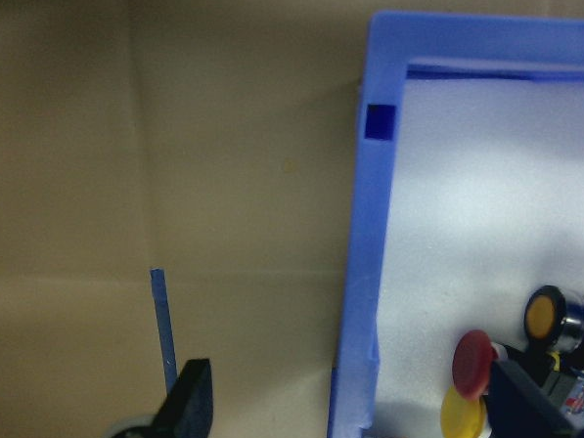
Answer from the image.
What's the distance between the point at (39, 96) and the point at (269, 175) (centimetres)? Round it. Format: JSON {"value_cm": 15}
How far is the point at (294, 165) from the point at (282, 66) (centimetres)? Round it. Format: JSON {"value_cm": 6}
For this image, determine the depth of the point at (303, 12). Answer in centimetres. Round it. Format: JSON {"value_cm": 25}
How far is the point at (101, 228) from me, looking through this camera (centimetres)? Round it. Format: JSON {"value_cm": 31}
